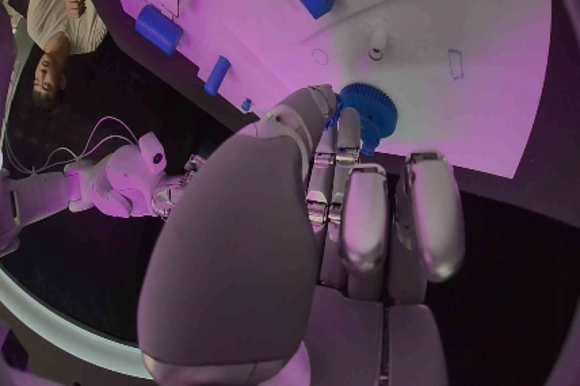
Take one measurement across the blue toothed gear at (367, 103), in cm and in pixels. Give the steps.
Physical size: about 4.6 cm
Edges: (359, 83), (382, 137)
Size in pixels = sqrt((382 - 359)^2 + (137 - 83)^2) = 59 px
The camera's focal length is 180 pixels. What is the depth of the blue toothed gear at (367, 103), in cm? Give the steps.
Depth = focal length * physical size / size in pixels = 180 * 4.6 / 59 = 14.0 cm
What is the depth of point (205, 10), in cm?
14.5
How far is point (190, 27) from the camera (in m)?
0.18
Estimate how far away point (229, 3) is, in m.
0.13
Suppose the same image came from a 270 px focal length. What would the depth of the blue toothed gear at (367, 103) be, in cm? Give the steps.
Depth = focal length * physical size / size in pixels = 270 * 4.6 / 59 = 21.1 cm
